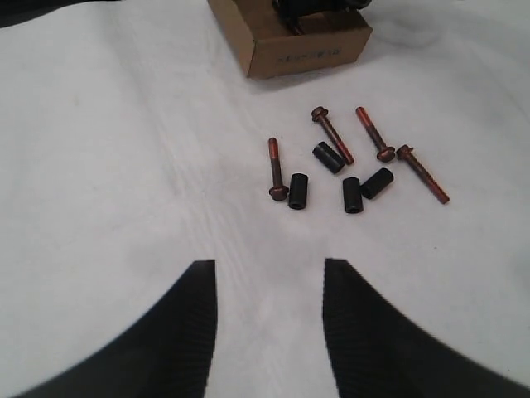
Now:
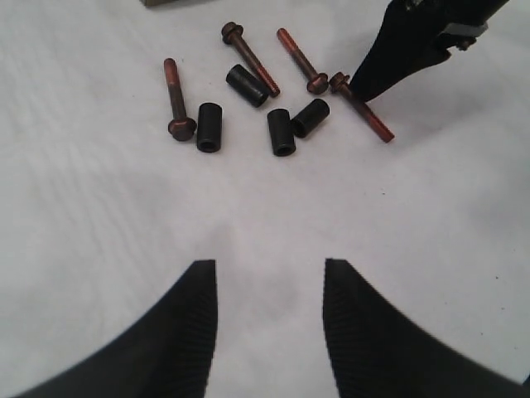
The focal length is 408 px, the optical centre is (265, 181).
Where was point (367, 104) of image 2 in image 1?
[427, 171]
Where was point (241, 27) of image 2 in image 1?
[327, 111]
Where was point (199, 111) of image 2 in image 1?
[291, 179]
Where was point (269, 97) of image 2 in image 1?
[345, 165]
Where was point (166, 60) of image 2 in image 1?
[270, 139]
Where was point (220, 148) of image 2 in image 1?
[305, 207]
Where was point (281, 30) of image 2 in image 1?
[360, 108]
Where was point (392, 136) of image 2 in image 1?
[448, 199]
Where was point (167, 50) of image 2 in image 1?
[271, 129]
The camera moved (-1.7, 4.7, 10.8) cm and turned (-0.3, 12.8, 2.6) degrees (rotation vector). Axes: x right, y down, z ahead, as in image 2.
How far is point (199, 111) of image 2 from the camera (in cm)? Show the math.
In image 1: (291, 179)
Lens distortion: small
With the camera's turn undone = (291, 179) rotated by (0.3, -12.8, -2.6) degrees = (199, 178)
Shift in y = 178 - 111 = 67 px
Pixels from centre = 178 - 181 = -3 px
Depth = (focal length * move down - pixels from centre * move ahead) / shift = (408 * 4.7 - (-3) * 10.8) / 67 = (1917.6 - (-32.4)) / 67 = 1950 / 67 = 29.1 cm
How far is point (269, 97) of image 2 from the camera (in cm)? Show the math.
In image 1: (345, 165)
Lens distortion: small
With the camera's turn undone = (345, 165) rotated by (0.3, -12.8, -2.6) degrees = (252, 162)
Shift in y = 162 - 97 = 65 px
Pixels from centre = 162 - 181 = -19 px
Depth = (focal length * move down - pixels from centre * move ahead) / shift = (408 * 4.7 - (-19) * 10.8) / 65 = (1917.6 - (-205.2)) / 65 = 2122.8 / 65 = 32.7 cm
